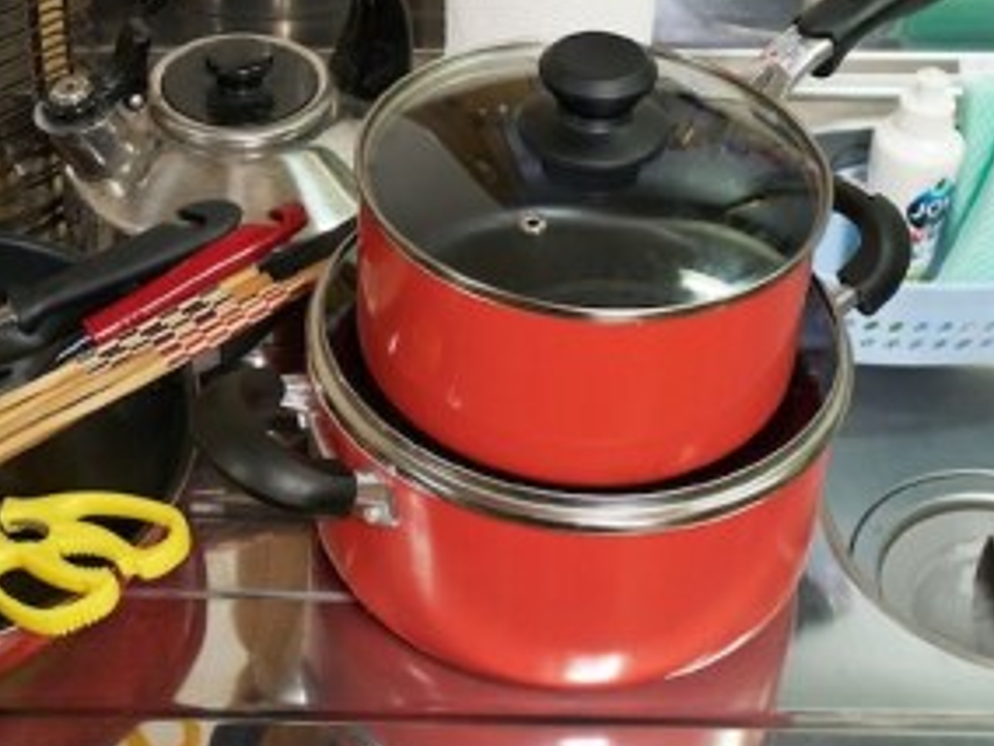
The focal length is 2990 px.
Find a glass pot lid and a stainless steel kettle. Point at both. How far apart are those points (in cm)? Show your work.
Glass pot lid: at (593, 176), depth ≈ 115.6 cm
Stainless steel kettle: at (232, 89), depth ≈ 136.7 cm
Gap across the image ≈ 15.0 cm
Depth gap = 136.7 - 115.6 = 21.1 cm
Distance = √(gap across the image² + depth gap²) = √(15.0² + 21.1²) = 25.9 cm
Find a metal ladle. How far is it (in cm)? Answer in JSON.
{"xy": [40, 306], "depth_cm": 126.4}
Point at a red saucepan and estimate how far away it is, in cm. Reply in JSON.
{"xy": [540, 537], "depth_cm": 115.5}
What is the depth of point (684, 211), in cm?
115.2
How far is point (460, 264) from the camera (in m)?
1.143
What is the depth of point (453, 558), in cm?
118.2
